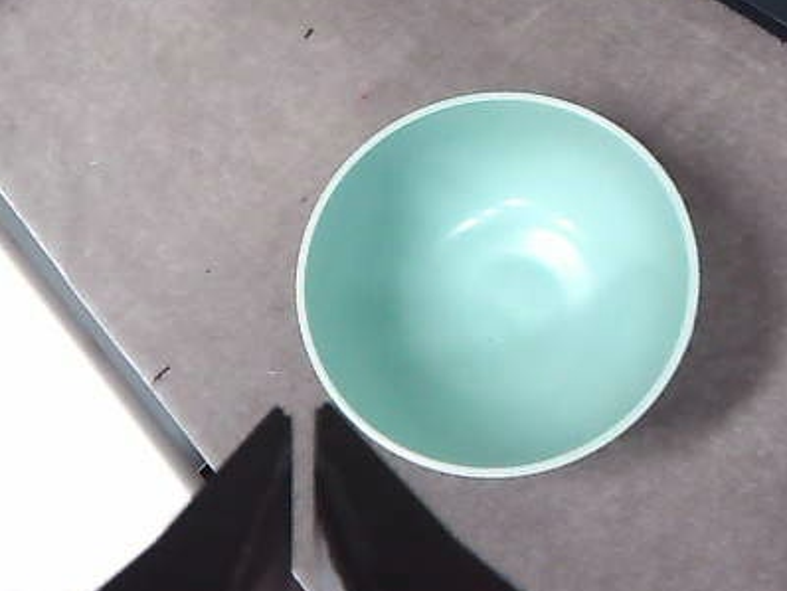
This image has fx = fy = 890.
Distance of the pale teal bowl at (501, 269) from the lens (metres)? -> Approximately 0.322 metres.
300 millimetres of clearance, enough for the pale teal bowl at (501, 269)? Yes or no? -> Yes.
